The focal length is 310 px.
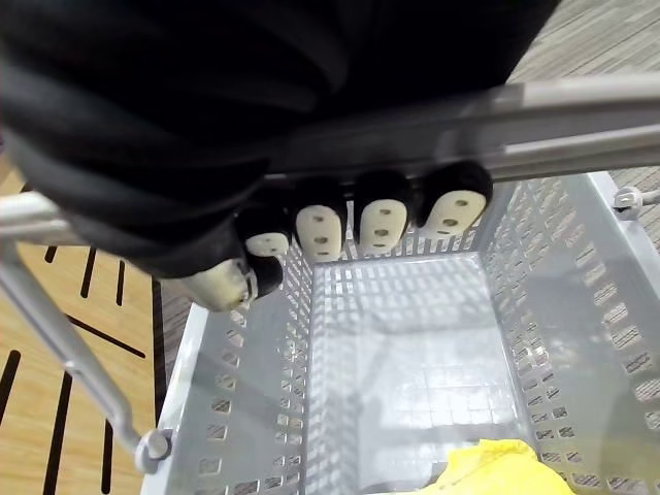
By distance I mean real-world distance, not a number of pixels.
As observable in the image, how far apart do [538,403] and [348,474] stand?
0.621 ft

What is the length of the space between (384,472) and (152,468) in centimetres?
24.1

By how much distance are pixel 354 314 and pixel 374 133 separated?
339 millimetres

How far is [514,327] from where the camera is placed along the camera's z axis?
0.310 meters

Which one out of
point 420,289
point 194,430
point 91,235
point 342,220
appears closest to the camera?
point 91,235

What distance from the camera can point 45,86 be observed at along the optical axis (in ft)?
0.137

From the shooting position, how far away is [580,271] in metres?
0.193

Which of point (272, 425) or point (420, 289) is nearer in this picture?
point (272, 425)

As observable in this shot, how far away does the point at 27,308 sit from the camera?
0.320ft

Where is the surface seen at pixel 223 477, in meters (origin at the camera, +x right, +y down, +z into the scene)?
(-0.061, 0.135, 0.192)

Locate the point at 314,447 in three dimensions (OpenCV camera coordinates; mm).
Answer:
(-8, 194, 323)

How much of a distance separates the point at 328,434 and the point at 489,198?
1.052 feet

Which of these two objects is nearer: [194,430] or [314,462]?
[194,430]

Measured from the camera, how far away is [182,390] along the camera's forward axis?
0.171 metres

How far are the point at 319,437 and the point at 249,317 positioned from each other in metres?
0.172

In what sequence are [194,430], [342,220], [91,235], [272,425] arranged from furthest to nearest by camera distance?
[272,425], [194,430], [342,220], [91,235]

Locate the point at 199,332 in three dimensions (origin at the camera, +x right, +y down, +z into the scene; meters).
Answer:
(-0.074, 0.044, 0.190)

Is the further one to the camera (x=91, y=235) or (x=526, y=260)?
(x=526, y=260)

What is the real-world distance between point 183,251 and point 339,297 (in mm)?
352

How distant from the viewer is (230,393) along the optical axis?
212mm

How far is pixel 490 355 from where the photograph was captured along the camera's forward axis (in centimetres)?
33.6

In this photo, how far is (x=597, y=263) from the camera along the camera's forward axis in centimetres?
17.5

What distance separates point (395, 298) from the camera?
39.4cm
